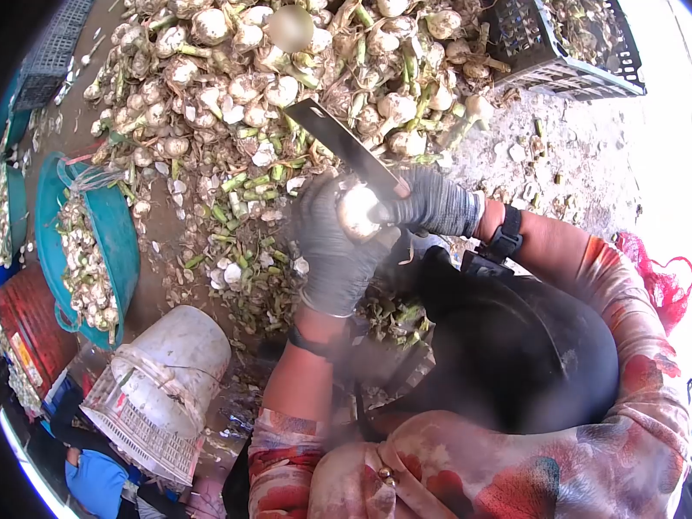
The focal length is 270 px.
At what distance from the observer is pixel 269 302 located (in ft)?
1.800

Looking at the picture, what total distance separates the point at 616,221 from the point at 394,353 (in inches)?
30.18

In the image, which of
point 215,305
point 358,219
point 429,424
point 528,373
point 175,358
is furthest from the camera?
point 215,305

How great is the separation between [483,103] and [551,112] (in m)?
0.217

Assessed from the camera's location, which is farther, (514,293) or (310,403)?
(310,403)

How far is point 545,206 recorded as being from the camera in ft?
1.548

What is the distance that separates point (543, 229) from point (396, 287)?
0.334 m

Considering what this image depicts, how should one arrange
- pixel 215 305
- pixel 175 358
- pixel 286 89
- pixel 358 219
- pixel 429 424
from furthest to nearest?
1. pixel 215 305
2. pixel 175 358
3. pixel 286 89
4. pixel 358 219
5. pixel 429 424

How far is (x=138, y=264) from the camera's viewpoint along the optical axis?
534 millimetres

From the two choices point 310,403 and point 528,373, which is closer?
point 528,373

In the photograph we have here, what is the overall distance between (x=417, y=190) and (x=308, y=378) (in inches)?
9.85

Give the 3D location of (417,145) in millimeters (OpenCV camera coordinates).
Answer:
(119, -197, 417)

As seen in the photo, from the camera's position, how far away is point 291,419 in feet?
0.855

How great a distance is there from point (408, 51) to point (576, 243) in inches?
13.66

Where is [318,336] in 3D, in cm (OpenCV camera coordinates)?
(-3.1, 8.5, 28.8)

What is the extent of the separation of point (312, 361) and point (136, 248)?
1.839ft

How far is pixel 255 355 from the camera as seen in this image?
2.131ft

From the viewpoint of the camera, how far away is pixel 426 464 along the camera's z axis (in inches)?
5.56

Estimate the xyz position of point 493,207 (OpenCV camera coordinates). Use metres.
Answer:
(0.164, -0.059, 0.262)

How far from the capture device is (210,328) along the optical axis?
1.908 ft

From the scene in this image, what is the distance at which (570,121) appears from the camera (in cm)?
38.5

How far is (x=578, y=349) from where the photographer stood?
114 mm

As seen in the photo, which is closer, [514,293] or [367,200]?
[514,293]
